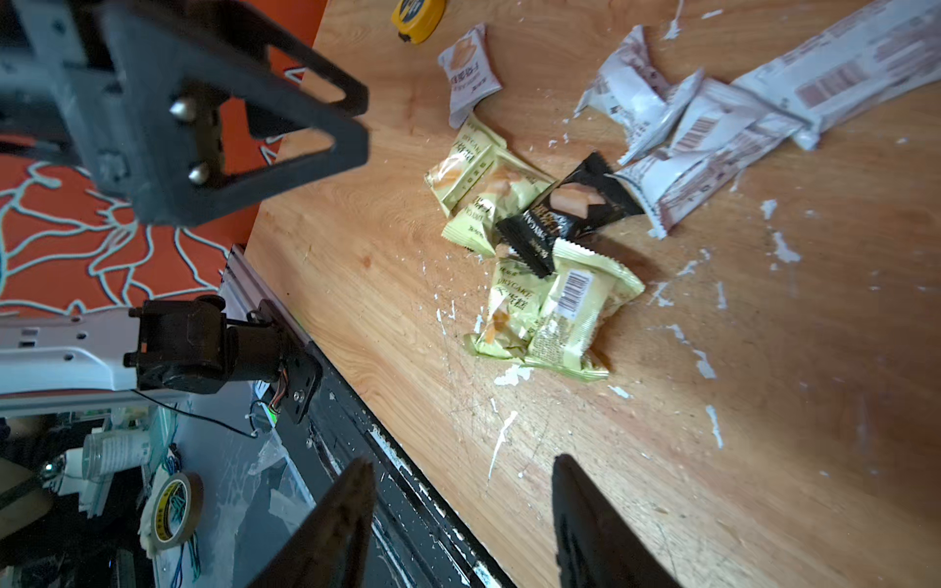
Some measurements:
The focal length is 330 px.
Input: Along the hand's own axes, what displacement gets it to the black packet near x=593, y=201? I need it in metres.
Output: 0.081 to the right, 0.041 up, 0.144 forward
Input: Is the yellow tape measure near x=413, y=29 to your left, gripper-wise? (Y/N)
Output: Y.
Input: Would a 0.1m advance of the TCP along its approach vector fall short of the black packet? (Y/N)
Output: Y.
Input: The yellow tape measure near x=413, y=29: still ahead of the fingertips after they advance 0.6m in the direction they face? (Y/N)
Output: N.
